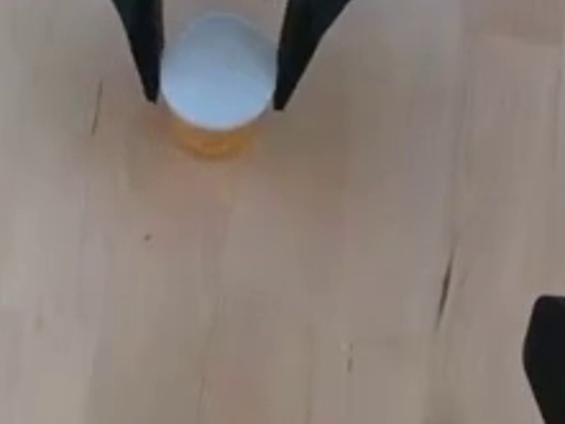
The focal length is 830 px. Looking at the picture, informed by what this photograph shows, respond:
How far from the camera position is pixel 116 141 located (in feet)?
1.201

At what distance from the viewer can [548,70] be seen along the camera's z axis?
403mm

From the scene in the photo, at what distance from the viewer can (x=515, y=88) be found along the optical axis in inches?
15.72

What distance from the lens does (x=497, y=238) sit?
38.4cm

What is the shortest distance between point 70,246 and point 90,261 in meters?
0.011

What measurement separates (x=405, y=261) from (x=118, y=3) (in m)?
0.173

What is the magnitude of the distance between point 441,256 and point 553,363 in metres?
0.274

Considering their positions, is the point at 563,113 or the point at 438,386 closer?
the point at 438,386

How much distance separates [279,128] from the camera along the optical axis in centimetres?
37.9

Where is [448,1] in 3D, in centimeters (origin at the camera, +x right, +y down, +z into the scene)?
(7.6, -10.0, 40.3)

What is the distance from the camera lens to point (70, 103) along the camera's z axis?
36.6cm

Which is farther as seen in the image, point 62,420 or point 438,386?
point 438,386

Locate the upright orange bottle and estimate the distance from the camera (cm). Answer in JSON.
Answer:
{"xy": [213, 126], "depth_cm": 30.8}

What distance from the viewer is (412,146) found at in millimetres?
387

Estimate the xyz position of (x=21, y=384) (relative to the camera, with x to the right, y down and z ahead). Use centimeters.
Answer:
(-11.1, 7.3, 34.1)

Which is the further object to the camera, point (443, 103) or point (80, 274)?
point (443, 103)

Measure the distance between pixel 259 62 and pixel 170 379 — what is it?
0.139 metres

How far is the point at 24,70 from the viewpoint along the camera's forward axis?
1.199ft
